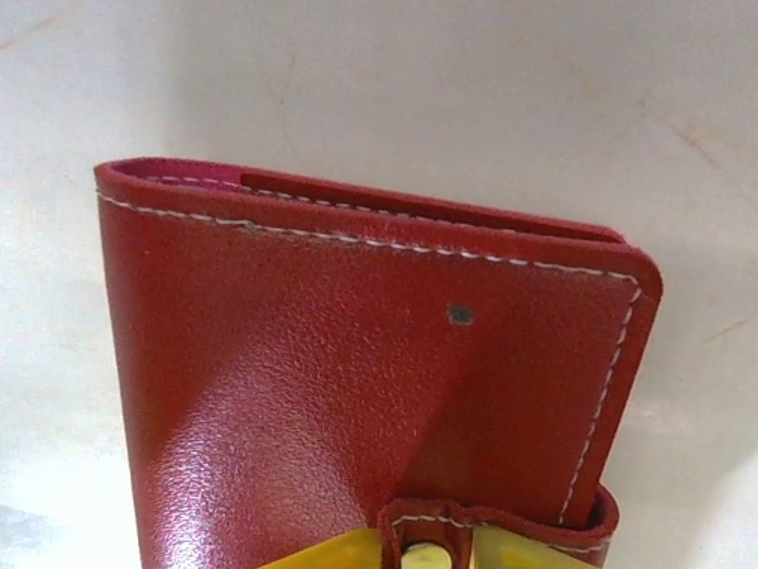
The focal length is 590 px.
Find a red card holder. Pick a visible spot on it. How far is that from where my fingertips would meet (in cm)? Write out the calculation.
Where the fingertips would meet: pixel (431, 559), depth: about 9.4 cm
Red card holder: pixel (347, 356), depth: about 7.8 cm
Ahead = object depth - fingertip depth = 7.8 - 9.4 = -1.6 cm
Right of the fingertips: about -1.1 cm
Down from the fingertips: about -3.3 cm
Total distance = sqrt(ahead^2 + right^2 + down^2) = sqrt((-1.6)^2 + (-1.1)^2 + (-3.3)^2) = 3.8 cm
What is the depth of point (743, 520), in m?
0.10
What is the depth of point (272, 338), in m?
0.08
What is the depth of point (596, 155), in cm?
7.9
